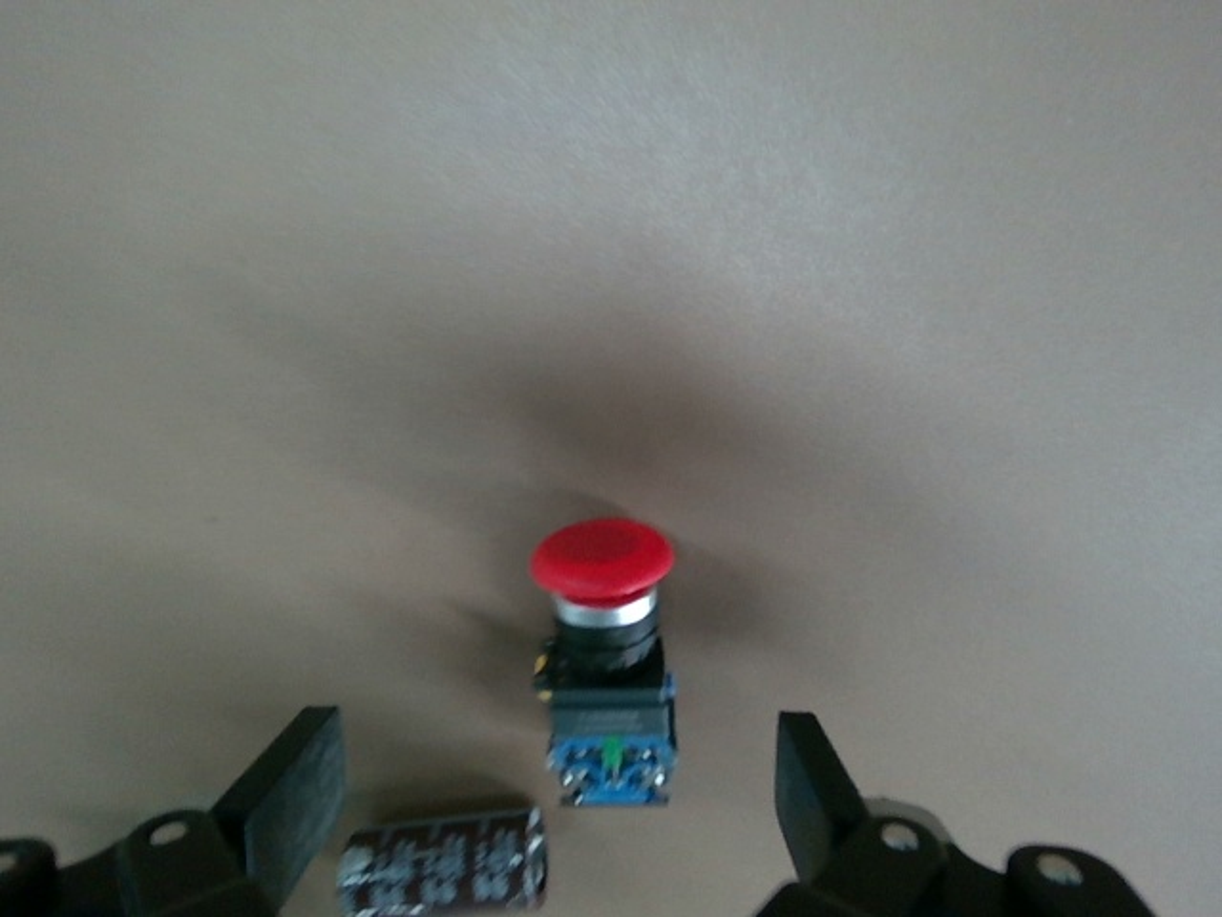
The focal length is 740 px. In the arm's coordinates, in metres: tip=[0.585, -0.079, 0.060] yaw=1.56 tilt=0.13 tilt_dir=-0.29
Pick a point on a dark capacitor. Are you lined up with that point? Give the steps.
Dark capacitor: at (442, 872)
Where the gripper would land: (579, 648)
Offset right in the image: about -0.045 m
Offset up in the image: about -0.079 m
Image right, in the arm's axes = (cos(yaw), sin(yaw)) = (cos(1.56), sin(1.56)) = (0.011, 1.000)
Image up, in the arm's axes = (-sin(yaw), cos(yaw)) = (-1.000, 0.011)
Move = offset right * image right + offset up * image up = -0.045 * (0.011, 1.000) + (-0.079) * (-1.000, 0.011) = (0.079, -0.046) m
New position = tip + move = (0.585, -0.079) + (0.079, -0.046) = (0.664, -0.125) m
Length of the move = sqrt(0.079^2 + (-0.046)^2) = 0.091 m
Lined up (within 0.02 m)? 0.091 >= 0.02, so no
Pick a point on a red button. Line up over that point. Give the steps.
Red button: at (602, 572)
Where the gripper would land: (579, 648)
Offset right in the image: about 0.007 m
Offset up in the image: about 0.022 m
Image right, in the arm's axes = (cos(yaw), sin(yaw)) = (cos(1.56), sin(1.56)) = (0.011, 1.000)
Image up, in the arm's axes = (-sin(yaw), cos(yaw)) = (-1.000, 0.011)
Move = offset right * image right + offset up * image up = 0.007 * (0.011, 1.000) + 0.022 * (-1.000, 0.011) = (-0.022, 0.007) m
New position = tip + move = (0.585, -0.079) + (-0.022, 0.007) = (0.563, -0.072) m
Length of the move = sqrt((-0.022)^2 + 0.007^2) = 0.023 m
Already lined up (within 0.02 m)? 0.023 >= 0.02, so no
